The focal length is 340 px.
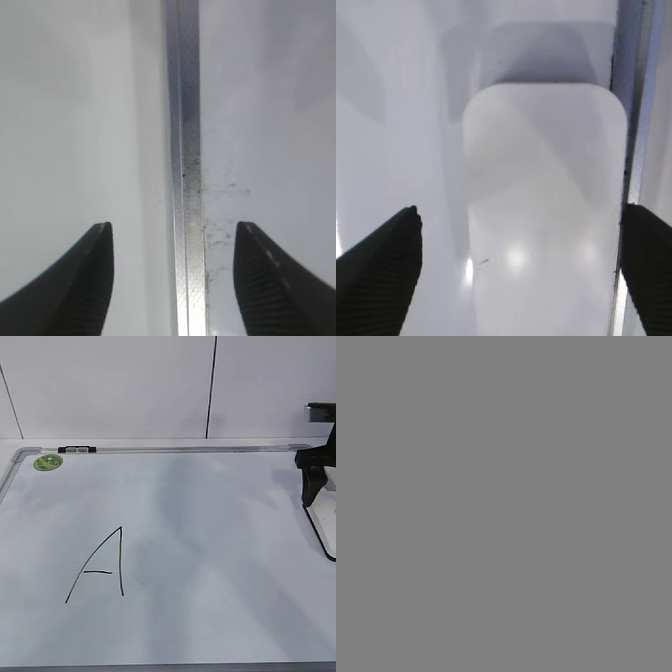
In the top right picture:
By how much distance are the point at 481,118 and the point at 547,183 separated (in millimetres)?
42

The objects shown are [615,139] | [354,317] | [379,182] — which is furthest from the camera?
[379,182]

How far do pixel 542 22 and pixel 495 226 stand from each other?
0.096 metres

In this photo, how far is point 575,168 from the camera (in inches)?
5.92

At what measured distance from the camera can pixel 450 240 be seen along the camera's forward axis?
20.1cm

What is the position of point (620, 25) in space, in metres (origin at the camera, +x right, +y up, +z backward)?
(0.051, 0.062, -0.146)

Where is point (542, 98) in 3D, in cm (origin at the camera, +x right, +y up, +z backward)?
(1.6, 2.9, -13.9)

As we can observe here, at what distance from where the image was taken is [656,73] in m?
0.158

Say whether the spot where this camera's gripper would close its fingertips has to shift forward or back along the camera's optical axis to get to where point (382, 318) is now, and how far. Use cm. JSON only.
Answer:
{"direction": "back", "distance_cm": 2.7}

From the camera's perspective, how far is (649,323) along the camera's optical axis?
0.098m

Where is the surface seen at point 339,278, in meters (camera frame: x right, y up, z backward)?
(-0.037, -0.024, -0.080)

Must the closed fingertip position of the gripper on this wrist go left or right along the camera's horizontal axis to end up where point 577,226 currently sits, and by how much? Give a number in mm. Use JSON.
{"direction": "right", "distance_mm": 29}

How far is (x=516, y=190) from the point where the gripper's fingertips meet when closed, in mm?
36

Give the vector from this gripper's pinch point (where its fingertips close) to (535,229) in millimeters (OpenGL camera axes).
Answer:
(10, -8, -43)

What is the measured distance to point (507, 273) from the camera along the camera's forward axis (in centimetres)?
17.9

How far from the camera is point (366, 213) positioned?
19.9 cm

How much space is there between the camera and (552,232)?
165 mm

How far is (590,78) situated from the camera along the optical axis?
15.7 cm

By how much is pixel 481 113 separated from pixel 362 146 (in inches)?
2.93

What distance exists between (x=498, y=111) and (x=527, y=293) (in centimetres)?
10.1

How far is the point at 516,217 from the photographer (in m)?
0.163

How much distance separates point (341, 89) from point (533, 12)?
3.89 inches

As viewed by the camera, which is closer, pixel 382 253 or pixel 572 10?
pixel 382 253

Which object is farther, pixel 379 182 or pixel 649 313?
pixel 379 182

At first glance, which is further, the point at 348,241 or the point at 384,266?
the point at 348,241

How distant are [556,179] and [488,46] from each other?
6.8 cm

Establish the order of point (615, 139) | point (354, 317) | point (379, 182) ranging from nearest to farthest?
point (354, 317)
point (615, 139)
point (379, 182)
